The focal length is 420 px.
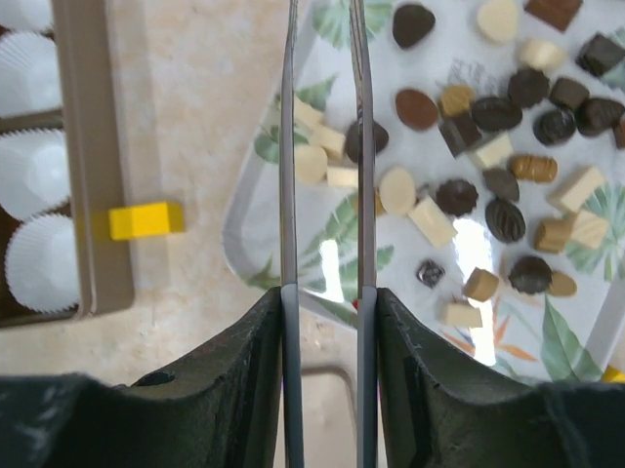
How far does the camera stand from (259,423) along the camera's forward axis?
87mm

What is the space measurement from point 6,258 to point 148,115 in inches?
6.50

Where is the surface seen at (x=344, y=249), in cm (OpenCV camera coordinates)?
(2.6, 1.2, 33.6)

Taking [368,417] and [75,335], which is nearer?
[368,417]

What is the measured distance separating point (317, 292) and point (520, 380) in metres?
0.17

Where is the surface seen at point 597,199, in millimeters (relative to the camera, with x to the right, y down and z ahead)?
(215, -26, 301)

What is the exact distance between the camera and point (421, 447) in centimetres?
6.3

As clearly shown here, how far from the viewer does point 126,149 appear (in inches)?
14.84

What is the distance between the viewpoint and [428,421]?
5.9 cm

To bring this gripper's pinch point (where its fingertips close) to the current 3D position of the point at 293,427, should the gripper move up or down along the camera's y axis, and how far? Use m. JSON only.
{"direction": "down", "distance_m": 0.036}

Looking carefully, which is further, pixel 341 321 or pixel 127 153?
pixel 127 153

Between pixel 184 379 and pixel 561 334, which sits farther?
pixel 561 334

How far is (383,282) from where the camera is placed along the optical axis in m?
0.33

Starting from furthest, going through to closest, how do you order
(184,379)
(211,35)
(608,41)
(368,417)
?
(211,35) > (608,41) > (368,417) > (184,379)

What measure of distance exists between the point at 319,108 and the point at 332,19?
0.242 feet

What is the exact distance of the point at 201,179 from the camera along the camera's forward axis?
364mm

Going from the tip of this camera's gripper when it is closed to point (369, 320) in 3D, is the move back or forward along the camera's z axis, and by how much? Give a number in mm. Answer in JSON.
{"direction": "back", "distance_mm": 20}

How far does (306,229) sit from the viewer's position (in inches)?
13.48

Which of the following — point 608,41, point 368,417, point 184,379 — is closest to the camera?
point 184,379

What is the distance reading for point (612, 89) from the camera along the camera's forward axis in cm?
30.2

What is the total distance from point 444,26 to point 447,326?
23.5 cm

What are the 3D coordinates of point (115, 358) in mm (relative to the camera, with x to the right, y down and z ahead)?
(-168, 107, 373)

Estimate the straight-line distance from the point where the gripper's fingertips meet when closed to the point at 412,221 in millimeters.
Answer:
193

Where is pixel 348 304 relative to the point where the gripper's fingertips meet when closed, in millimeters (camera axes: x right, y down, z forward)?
(22, 35, 187)

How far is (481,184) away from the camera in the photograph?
317 mm

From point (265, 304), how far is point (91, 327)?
31.8 centimetres
